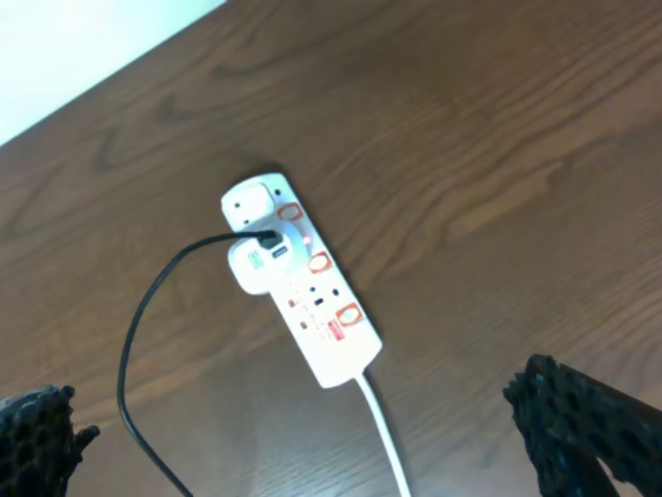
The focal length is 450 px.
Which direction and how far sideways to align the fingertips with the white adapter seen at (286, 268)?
Right 0.6 centimetres.
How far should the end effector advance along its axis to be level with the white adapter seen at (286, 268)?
Approx. 27.0 centimetres.
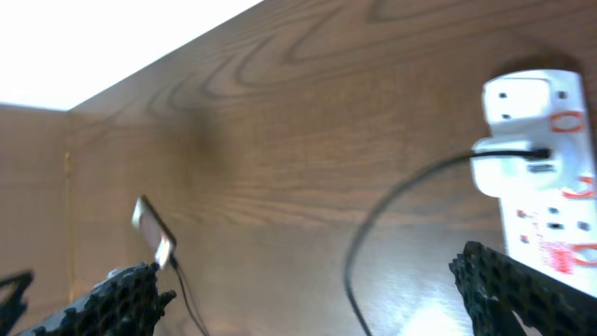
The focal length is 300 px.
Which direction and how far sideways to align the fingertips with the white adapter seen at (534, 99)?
Right 20.1 centimetres.
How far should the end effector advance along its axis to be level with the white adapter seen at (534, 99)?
Approx. 18.5 centimetres.
